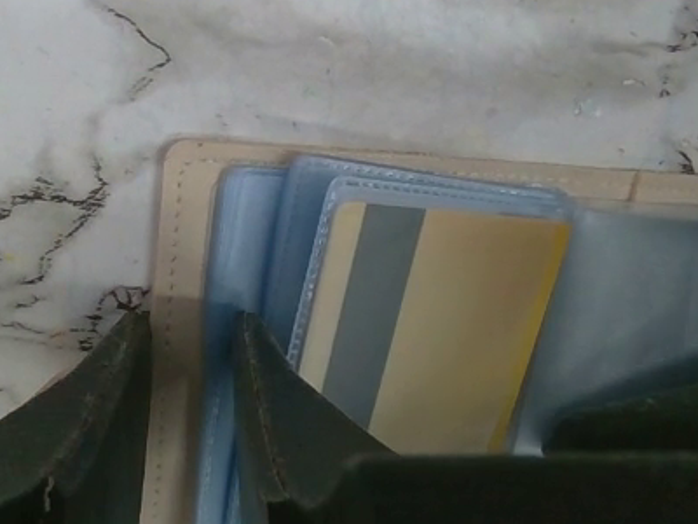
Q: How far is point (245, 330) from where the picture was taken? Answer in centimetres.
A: 13.1 centimetres
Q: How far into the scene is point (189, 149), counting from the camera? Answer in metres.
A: 0.140 metres
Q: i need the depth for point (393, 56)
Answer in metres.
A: 0.149 metres
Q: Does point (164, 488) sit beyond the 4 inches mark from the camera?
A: Yes
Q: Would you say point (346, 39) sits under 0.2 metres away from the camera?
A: Yes
